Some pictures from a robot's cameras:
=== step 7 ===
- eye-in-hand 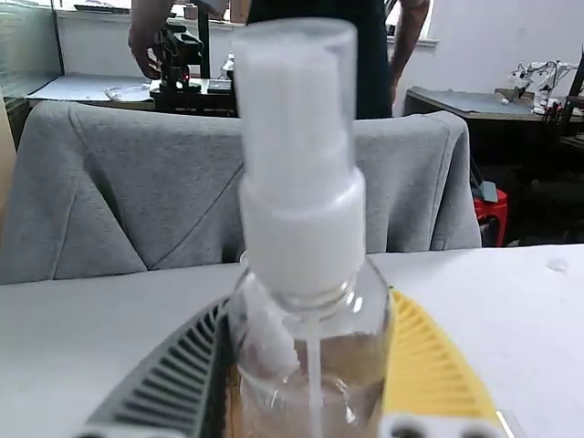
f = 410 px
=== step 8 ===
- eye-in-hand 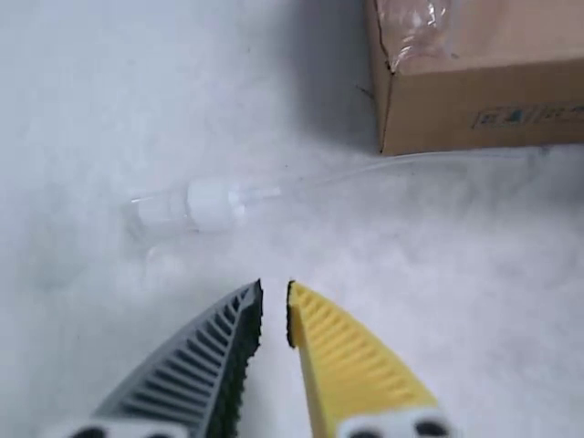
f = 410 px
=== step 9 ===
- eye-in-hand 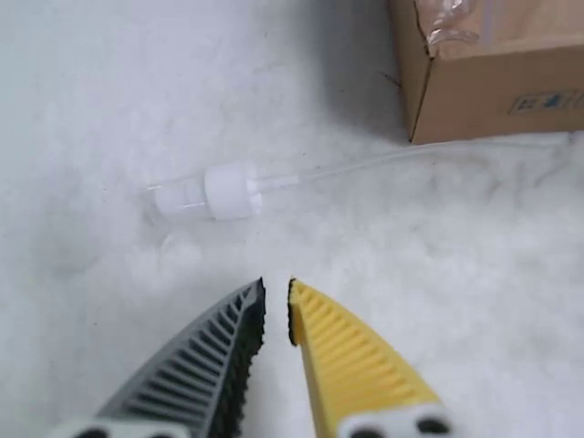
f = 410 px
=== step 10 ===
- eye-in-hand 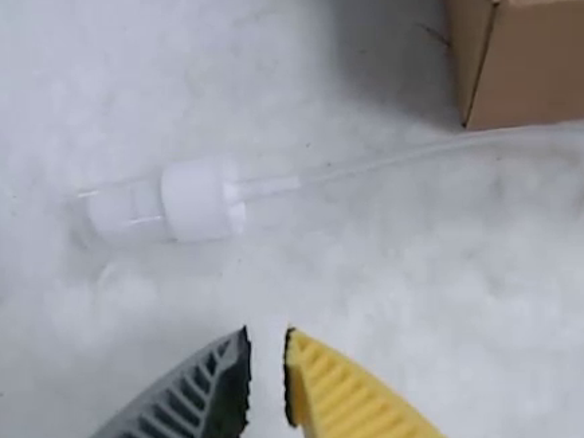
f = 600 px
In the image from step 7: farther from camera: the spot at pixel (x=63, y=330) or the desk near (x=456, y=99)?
the desk near (x=456, y=99)
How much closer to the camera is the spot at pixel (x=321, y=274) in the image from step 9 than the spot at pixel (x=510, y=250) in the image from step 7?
41.9 cm
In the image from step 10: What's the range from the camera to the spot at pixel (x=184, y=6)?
about 20.3 cm
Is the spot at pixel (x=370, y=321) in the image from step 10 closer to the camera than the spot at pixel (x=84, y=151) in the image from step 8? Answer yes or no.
yes
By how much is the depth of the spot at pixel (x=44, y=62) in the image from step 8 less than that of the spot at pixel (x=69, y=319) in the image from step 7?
18.7 cm
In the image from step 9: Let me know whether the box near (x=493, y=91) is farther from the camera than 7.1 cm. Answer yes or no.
yes
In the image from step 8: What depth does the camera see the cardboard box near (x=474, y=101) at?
about 14.5 cm
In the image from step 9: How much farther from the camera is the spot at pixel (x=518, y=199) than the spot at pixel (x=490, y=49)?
about 3.5 cm
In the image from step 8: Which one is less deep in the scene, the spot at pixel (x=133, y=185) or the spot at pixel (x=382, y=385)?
the spot at pixel (x=382, y=385)
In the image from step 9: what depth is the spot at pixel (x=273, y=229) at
about 16.8 cm
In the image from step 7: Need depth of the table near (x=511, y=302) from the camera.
about 46.6 cm
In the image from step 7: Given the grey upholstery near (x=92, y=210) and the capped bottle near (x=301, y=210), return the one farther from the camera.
the grey upholstery
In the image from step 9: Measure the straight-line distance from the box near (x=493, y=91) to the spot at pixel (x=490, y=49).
about 2.0 cm
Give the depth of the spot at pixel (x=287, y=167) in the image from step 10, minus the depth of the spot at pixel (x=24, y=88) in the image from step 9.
-3.2 cm
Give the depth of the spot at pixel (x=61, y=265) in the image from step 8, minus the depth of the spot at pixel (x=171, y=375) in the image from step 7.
8.8 cm
